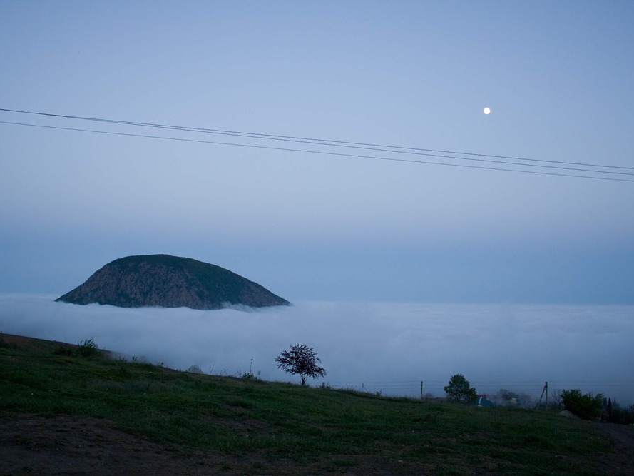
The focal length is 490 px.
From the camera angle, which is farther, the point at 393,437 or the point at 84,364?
the point at 84,364

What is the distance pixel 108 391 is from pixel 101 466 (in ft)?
25.9

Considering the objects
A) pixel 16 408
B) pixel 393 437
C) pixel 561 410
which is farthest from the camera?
pixel 561 410

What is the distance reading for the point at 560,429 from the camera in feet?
58.2

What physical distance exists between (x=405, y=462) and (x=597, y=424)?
16.2 m

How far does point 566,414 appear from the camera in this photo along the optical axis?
95.3 feet

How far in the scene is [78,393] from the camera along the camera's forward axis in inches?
531

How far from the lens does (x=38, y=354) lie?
2359 centimetres

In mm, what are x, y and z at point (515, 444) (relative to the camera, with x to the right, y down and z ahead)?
(5317, 5547, 13042)

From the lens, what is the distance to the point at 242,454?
33.0 feet

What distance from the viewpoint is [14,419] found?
9.71 metres

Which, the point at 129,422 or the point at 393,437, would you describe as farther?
the point at 393,437

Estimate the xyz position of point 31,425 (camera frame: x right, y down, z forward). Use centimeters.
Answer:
(-541, 356, 931)

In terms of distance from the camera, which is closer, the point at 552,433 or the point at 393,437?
the point at 393,437

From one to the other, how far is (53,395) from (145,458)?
5.71 m

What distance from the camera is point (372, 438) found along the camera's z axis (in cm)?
1246

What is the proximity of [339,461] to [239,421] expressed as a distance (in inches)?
182

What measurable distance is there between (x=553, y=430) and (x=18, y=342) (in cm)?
2766

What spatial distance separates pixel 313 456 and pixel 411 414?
8.68 meters

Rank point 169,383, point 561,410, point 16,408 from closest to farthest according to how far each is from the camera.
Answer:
point 16,408 < point 169,383 < point 561,410

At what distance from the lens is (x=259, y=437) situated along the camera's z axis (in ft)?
38.2

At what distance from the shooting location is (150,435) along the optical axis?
10051 millimetres

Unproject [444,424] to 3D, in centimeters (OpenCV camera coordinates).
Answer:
(405, 590, 1544)
